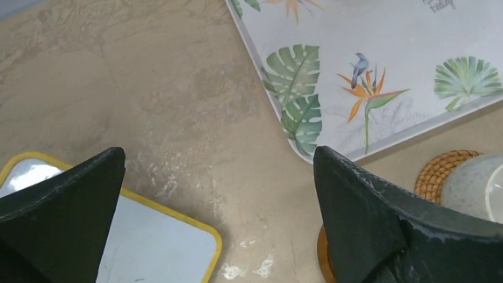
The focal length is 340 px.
Q1. What lateral offset do the fingertips have to make up to be aligned with the orange coaster at <430, 181>?
A1. Right 210 millimeters

Q2. How far forward must the end effector still travel before its fingertips draw level with the orange coaster at <430, 181>?
A2. 89 millimeters

